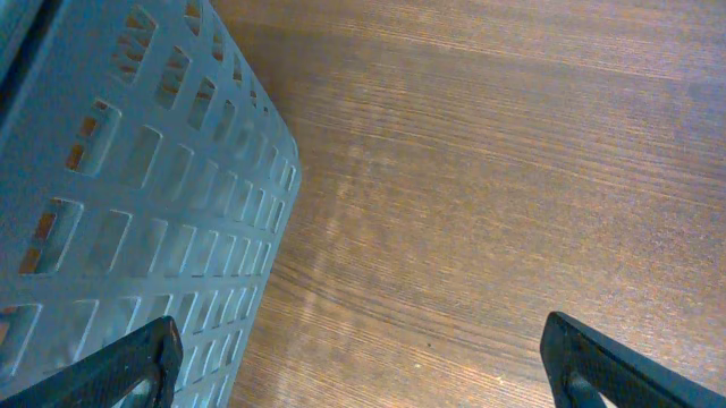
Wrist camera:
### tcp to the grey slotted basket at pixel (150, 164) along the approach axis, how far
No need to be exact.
8cm

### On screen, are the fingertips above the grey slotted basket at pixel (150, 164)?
no

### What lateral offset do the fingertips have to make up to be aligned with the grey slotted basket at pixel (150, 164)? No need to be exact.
left 9cm

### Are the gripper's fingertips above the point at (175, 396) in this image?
yes

